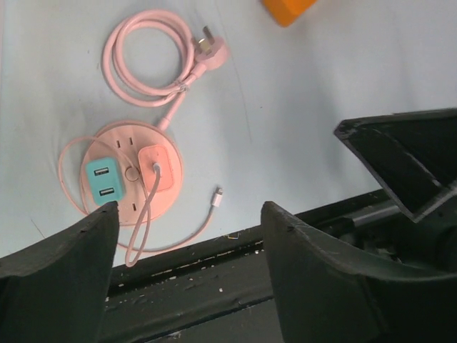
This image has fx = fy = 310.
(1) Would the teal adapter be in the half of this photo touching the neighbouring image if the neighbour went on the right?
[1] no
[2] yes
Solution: [1]
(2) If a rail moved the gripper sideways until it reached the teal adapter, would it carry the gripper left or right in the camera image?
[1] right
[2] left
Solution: [2]
